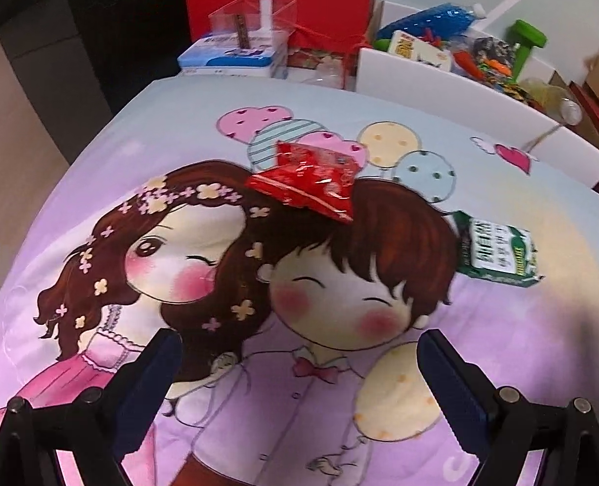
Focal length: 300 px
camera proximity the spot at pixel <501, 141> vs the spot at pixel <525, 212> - the spot at pixel <525, 212>
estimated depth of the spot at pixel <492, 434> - 5.5 cm
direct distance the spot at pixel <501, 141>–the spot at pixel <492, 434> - 34.6 cm
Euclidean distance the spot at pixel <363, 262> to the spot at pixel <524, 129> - 30.8 cm
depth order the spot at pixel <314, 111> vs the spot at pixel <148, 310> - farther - the spot at pixel <314, 111>
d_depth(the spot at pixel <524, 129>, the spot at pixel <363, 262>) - 8.7 cm
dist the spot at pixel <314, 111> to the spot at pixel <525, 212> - 23.3 cm
